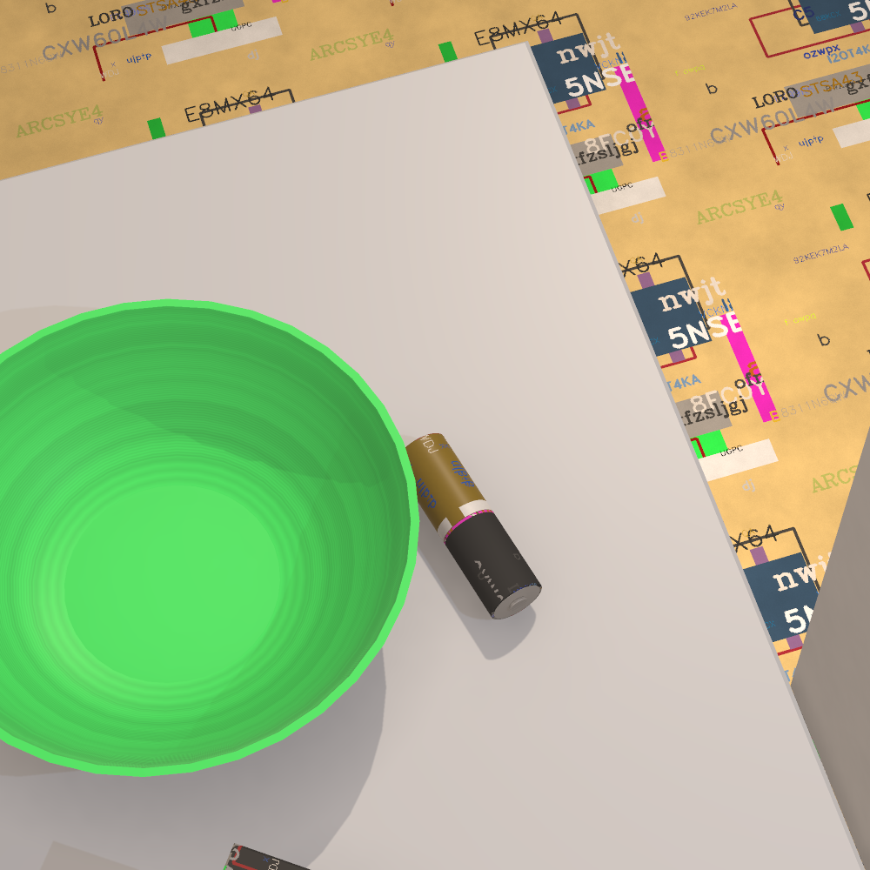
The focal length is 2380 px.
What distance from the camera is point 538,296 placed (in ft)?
2.991

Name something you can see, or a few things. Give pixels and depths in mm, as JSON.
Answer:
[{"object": "bowl", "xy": [190, 535], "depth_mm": 863}]

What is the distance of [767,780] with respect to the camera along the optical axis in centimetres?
82.0

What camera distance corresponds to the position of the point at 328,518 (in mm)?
855

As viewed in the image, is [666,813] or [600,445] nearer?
[666,813]

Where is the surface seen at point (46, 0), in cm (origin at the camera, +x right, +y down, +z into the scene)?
(-34.8, -38.9, 212.7)

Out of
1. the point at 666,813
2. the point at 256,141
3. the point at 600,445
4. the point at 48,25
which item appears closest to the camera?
the point at 666,813

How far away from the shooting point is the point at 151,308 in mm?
853

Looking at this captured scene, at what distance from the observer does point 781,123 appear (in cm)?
205.0

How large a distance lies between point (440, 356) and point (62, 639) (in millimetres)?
178

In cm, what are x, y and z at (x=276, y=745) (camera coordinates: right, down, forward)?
(-5.5, 10.8, 83.0)

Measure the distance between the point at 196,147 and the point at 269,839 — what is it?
288 millimetres

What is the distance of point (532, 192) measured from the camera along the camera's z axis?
934mm

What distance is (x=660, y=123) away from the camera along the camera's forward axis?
6.734 feet

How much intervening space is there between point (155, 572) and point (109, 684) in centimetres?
4.5

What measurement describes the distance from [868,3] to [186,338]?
1.379 m

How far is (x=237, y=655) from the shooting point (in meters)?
0.841

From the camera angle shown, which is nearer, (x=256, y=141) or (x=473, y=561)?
(x=473, y=561)
